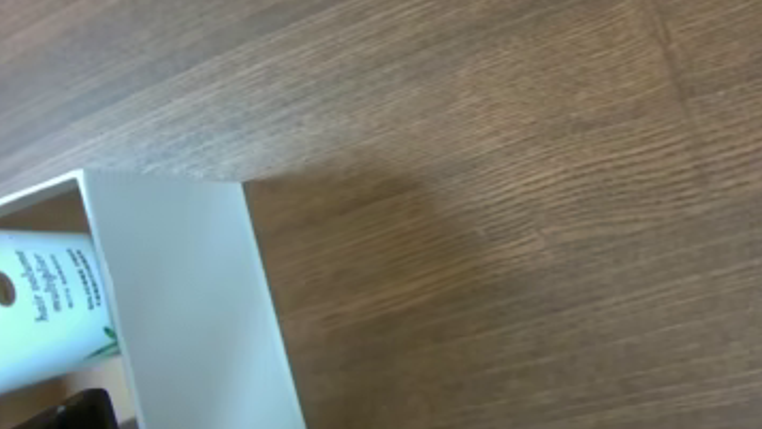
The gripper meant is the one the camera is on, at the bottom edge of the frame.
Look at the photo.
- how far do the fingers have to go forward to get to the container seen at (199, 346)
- 6.1 in.
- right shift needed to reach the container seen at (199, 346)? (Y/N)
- N.
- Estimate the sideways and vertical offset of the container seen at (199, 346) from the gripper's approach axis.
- 4.4 in to the left / 4.4 in down.
